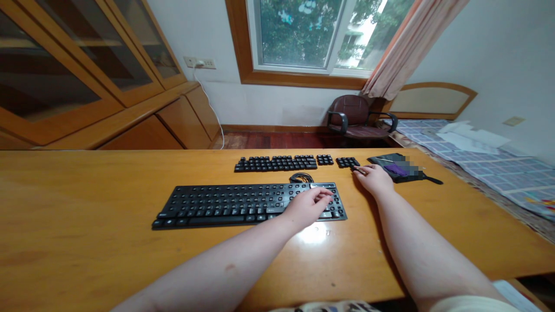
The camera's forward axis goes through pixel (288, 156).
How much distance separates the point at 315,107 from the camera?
5.506 feet

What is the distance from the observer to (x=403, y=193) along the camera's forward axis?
42.2 cm

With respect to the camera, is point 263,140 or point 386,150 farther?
point 263,140

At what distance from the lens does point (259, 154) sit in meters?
0.505

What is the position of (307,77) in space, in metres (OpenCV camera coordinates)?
(0.194, -1.058, 1.377)

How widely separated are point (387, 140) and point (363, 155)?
1.343m

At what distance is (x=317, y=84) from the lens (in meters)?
1.439

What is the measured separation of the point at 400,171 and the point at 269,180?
1.439 ft

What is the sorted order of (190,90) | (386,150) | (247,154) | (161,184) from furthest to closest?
1. (190,90)
2. (386,150)
3. (247,154)
4. (161,184)

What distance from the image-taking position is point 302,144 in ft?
5.793

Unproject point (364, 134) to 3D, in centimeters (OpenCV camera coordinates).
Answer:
(70.7, -26.0, 126.2)

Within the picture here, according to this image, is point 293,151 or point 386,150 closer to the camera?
point 293,151

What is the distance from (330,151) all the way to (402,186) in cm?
27.7

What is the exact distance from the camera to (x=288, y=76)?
53.57 inches

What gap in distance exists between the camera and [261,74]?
1306mm

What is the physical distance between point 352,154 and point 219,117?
64.84 inches

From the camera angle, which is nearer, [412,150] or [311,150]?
[311,150]

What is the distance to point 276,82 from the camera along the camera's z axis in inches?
54.95

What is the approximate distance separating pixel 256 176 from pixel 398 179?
46.6 cm

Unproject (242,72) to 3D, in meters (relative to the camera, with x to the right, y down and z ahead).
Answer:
(-0.437, -1.051, 1.277)

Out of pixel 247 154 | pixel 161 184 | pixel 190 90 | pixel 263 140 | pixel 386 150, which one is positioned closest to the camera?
pixel 161 184

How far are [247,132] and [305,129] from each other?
0.802 metres

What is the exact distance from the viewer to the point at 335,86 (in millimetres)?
1473
